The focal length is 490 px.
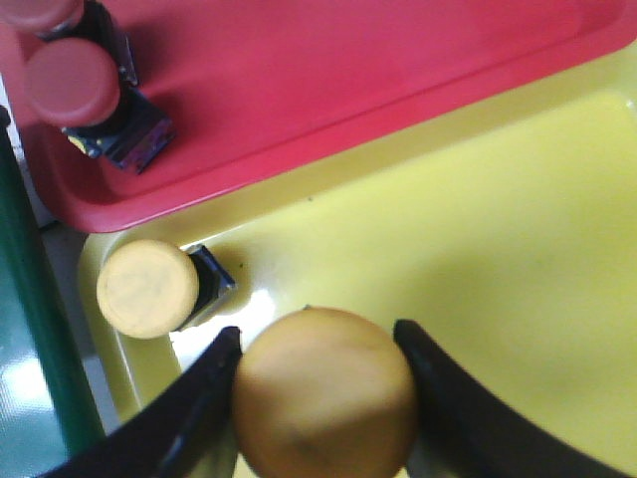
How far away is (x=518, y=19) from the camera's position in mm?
283

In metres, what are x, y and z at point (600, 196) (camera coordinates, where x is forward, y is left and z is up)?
(0.267, -0.154, 0.017)

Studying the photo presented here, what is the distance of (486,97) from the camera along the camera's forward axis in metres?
0.244

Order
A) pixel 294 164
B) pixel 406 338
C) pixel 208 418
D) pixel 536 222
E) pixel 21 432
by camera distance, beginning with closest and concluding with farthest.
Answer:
pixel 208 418
pixel 406 338
pixel 21 432
pixel 294 164
pixel 536 222

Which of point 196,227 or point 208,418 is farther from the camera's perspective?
point 196,227

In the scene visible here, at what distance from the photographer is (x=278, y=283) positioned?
26.2cm

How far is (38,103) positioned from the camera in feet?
0.645

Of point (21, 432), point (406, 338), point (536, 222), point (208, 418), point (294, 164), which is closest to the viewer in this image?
point (208, 418)

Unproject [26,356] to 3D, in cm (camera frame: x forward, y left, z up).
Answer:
(19.2, 11.2, -5.0)

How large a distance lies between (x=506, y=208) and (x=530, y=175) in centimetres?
2.3

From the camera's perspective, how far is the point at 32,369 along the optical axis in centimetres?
19.1

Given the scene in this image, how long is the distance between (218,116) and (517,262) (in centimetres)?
18.1

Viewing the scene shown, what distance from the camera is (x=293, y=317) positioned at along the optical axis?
3.86 inches

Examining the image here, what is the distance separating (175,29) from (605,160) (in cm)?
25.2

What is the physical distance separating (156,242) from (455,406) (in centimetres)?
14.4

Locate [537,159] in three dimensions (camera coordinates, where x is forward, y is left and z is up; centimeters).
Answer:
(27.0, -12.2, 3.7)

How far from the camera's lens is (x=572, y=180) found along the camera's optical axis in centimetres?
26.8

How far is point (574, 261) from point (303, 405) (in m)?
0.222

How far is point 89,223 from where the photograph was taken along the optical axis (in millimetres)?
236

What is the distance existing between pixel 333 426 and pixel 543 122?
0.242 meters

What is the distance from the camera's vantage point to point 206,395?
0.270 ft

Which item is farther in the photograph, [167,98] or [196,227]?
[167,98]
